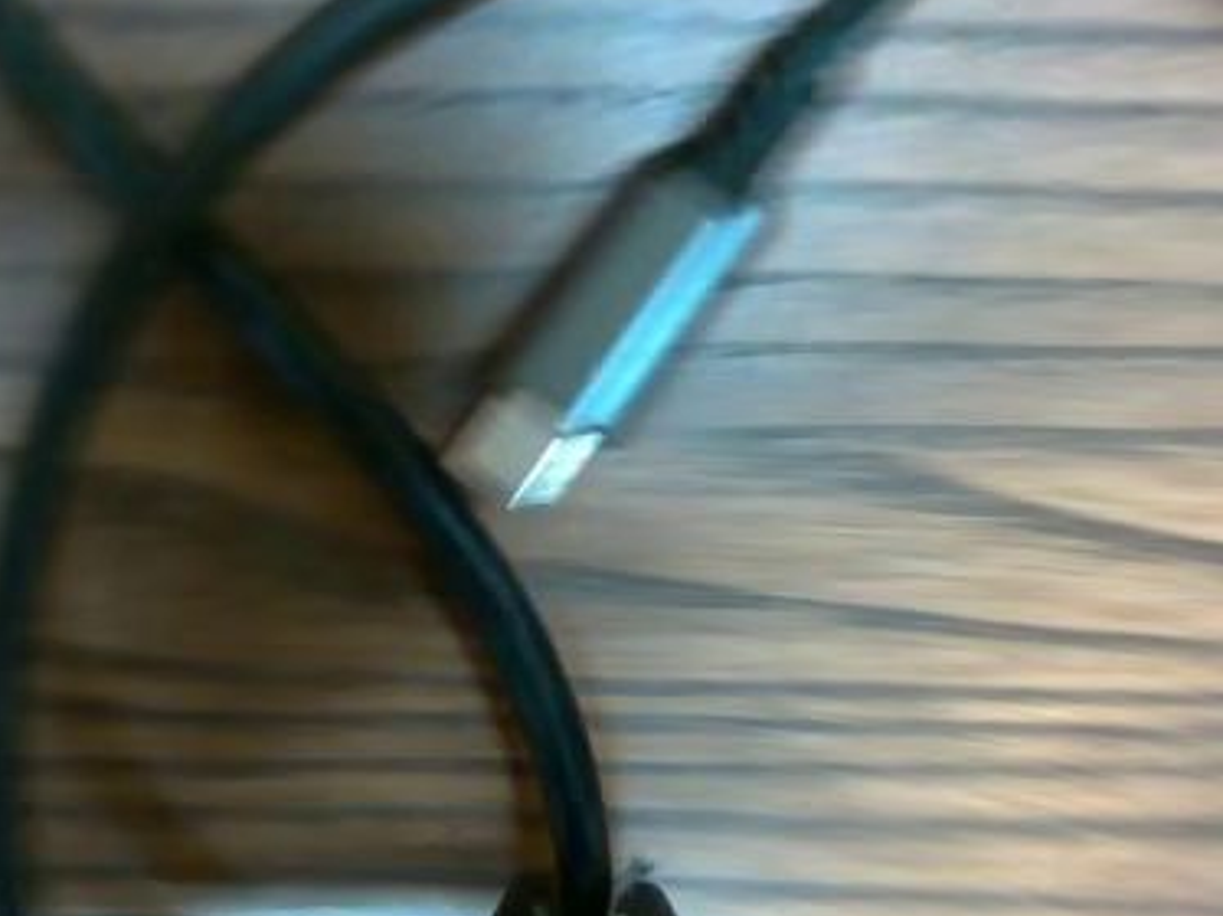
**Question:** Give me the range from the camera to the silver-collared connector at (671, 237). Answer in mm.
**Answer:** 87 mm.

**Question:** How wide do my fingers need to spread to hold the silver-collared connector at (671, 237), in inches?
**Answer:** 0.5 in.

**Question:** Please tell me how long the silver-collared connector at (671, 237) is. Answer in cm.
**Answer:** 3.2 cm.

